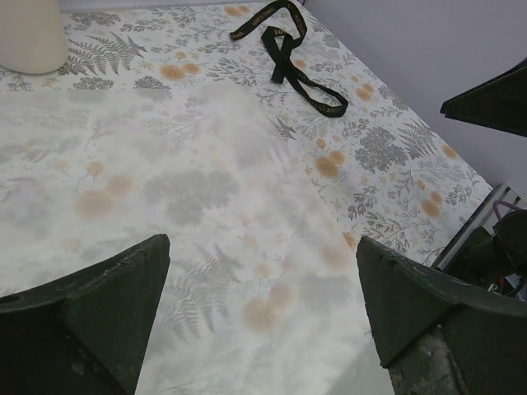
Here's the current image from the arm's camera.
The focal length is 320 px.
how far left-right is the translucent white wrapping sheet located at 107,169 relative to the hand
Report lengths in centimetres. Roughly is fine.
left: 20 cm

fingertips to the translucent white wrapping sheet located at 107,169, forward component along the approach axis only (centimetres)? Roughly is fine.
22 cm

